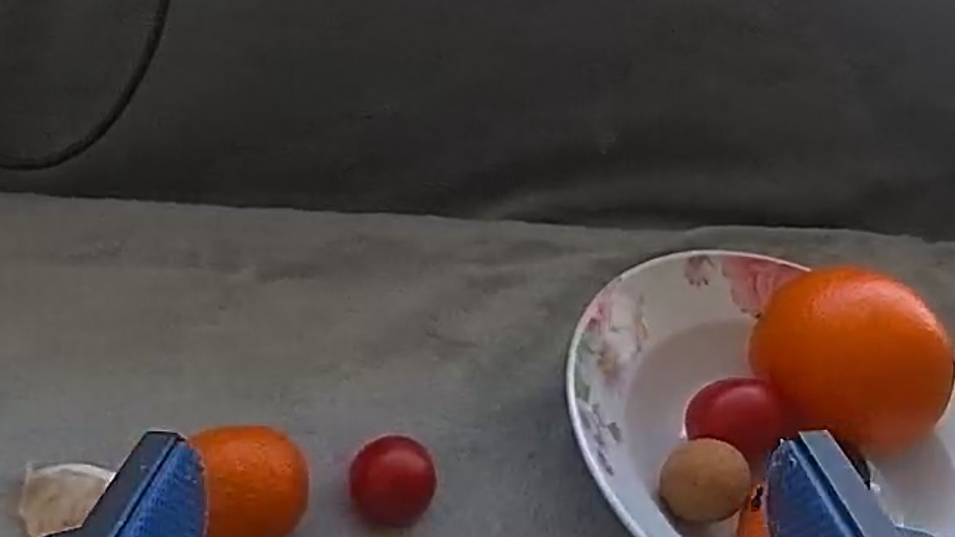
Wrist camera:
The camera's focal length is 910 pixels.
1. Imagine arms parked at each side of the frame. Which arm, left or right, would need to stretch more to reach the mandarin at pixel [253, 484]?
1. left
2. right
2
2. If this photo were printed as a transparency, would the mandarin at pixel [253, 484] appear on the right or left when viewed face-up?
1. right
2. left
2
